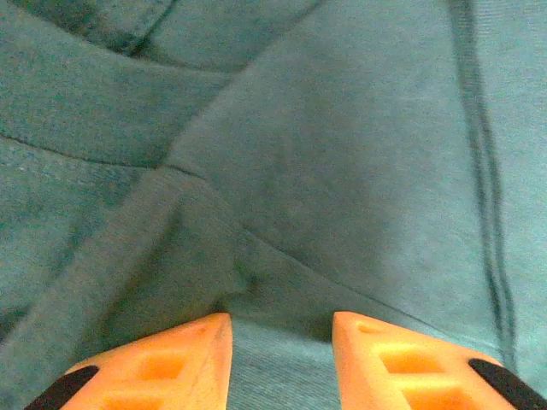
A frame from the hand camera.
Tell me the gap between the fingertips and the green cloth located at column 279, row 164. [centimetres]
5
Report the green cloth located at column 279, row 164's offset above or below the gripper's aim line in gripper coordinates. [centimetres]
up: 4
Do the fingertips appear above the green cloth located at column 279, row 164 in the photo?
no
